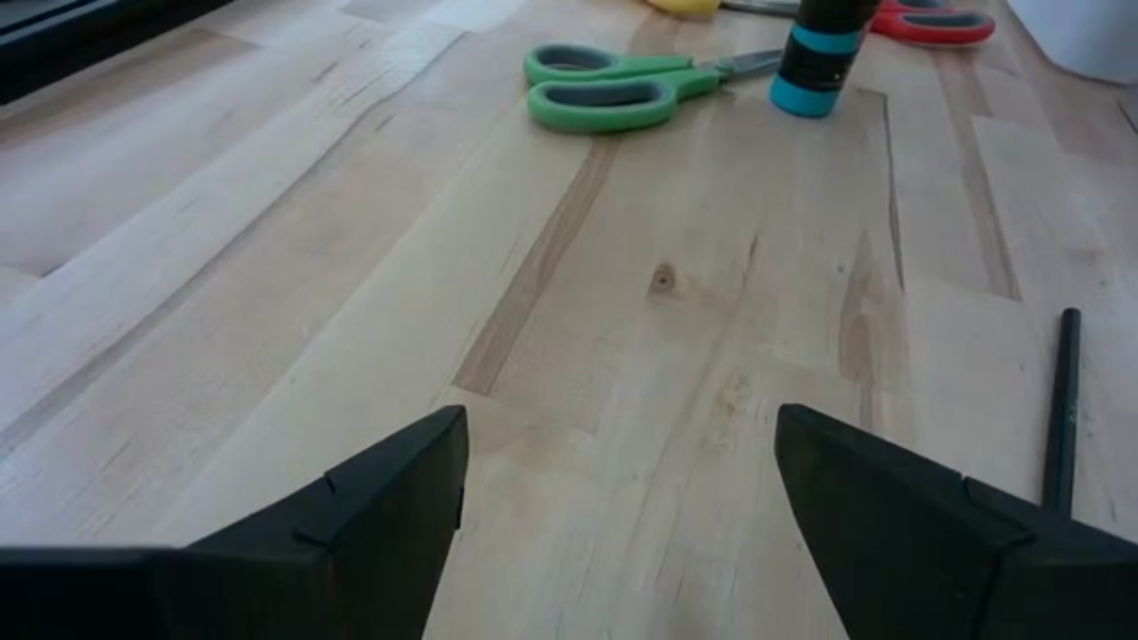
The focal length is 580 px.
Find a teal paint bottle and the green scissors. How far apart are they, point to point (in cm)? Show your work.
Teal paint bottle: at (827, 32), depth ≈ 26.2 cm
Green scissors: at (601, 91), depth ≈ 26.9 cm
Offset in the image plane ≈ 10.6 cm
Depth offset = 26.9 - 26.2 = 0.7 cm
Straight-line distance = sqrt(offset in the image plane^2 + depth offset^2) = sqrt(10.6^2 + 0.7^2) = 10.6 cm
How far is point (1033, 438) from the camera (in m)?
0.170
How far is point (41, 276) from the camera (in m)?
0.179
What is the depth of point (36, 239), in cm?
18.9
